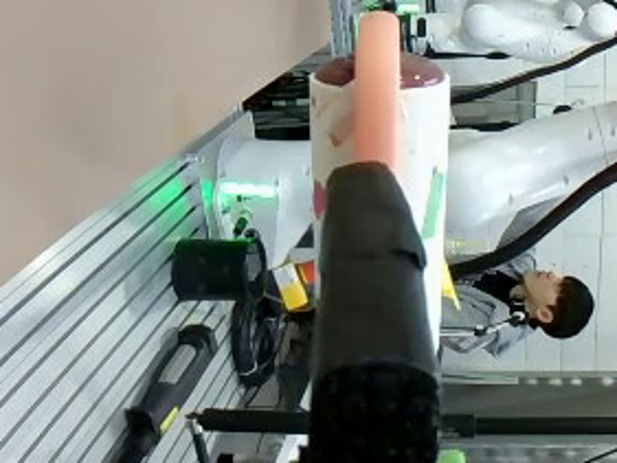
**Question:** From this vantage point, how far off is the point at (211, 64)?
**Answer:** Somewhere near 72.8 centimetres.

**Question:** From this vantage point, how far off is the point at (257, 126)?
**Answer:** Somewhere near 125.1 centimetres.

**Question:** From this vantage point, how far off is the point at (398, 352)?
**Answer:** Somewhere near 10.4 centimetres.

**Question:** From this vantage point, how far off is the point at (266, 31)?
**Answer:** Somewhere near 89.1 centimetres.

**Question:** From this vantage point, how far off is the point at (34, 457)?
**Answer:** Somewhere near 65.5 centimetres.

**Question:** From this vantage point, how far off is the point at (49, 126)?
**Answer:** Somewhere near 46.5 centimetres.

